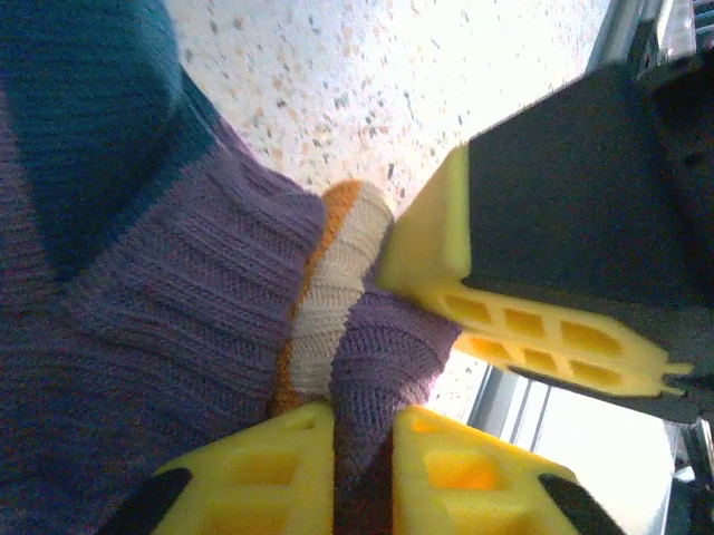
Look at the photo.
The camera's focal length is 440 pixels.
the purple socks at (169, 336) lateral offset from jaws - 1.3 in to the left
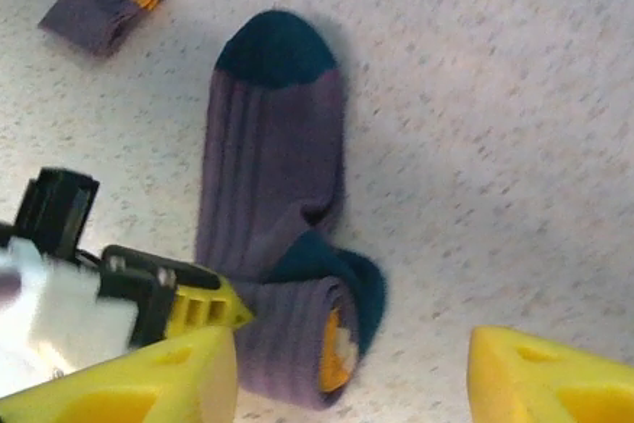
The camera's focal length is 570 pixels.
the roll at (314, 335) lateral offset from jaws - 0.5 in to the left
